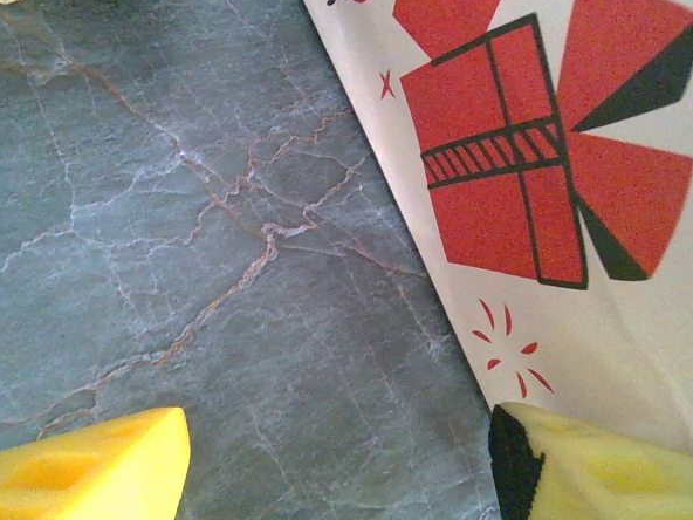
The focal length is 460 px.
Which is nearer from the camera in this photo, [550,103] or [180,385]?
[550,103]

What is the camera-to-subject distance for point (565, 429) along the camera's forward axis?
78mm

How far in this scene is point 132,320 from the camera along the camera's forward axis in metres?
0.103

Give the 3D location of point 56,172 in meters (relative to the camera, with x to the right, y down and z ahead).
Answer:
(-0.068, -0.020, 0.104)

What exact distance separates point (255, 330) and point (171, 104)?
62 mm

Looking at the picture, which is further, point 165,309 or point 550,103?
point 165,309

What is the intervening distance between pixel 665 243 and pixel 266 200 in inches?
3.38

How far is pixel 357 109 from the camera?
131 mm

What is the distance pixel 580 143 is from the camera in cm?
7.5

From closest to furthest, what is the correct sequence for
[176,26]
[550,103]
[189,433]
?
[550,103] → [189,433] → [176,26]

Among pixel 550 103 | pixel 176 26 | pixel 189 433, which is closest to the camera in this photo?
pixel 550 103

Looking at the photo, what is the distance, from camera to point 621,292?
3.05 inches

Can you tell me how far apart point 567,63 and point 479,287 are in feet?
0.179

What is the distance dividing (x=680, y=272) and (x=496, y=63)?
0.150ft

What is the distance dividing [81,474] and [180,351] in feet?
0.126

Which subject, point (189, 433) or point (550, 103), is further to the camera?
point (189, 433)

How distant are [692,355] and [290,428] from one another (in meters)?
0.080

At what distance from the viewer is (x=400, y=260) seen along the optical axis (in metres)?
0.129

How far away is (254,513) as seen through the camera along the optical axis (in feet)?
0.336

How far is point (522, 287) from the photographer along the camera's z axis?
99 millimetres

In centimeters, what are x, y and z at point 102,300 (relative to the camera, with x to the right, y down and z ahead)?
(-5.5, 0.9, 10.2)

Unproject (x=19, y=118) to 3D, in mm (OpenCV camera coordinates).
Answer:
(-77, -33, 104)

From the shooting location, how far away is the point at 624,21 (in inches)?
2.50
